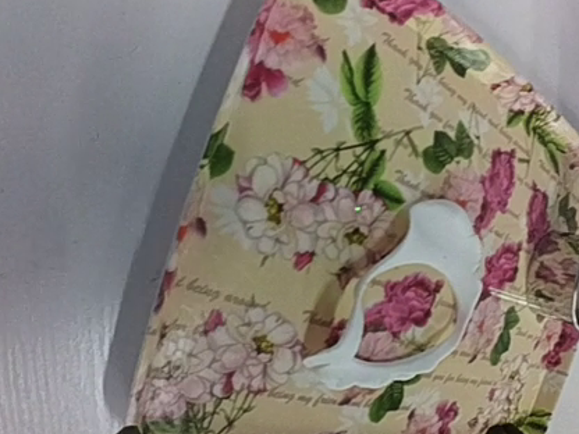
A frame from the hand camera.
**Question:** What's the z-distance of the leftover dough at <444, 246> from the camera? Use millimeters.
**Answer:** About 208 mm.

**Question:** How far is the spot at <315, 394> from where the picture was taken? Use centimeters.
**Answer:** About 19.2 cm.

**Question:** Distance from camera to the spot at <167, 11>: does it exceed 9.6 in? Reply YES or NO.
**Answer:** NO.

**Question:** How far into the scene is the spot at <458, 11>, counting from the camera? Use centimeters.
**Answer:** About 21.1 cm.

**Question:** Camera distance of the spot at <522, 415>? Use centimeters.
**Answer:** About 28.9 cm.

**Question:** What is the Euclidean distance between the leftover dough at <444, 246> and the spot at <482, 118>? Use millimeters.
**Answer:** About 71 mm.

